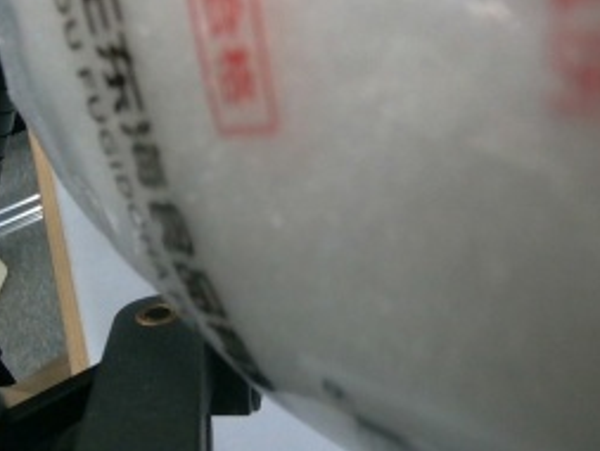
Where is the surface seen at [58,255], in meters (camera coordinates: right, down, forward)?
(-0.108, 0.013, 0.233)

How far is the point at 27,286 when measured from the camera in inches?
43.74

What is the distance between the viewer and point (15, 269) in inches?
44.85

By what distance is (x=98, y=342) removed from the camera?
20.2 centimetres

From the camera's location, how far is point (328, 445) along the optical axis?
165mm

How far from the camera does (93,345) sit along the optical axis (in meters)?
0.202

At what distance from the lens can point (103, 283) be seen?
218mm

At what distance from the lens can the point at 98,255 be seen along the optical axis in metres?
0.227

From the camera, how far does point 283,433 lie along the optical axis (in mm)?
169

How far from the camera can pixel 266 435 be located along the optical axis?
0.558 feet
